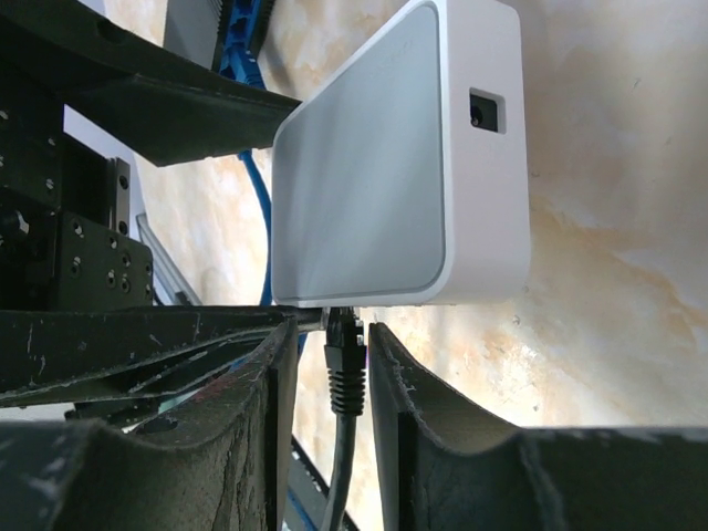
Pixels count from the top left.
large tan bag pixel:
Can't see any large tan bag.
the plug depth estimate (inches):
5.7
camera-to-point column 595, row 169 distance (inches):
4.7
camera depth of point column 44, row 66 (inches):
5.5
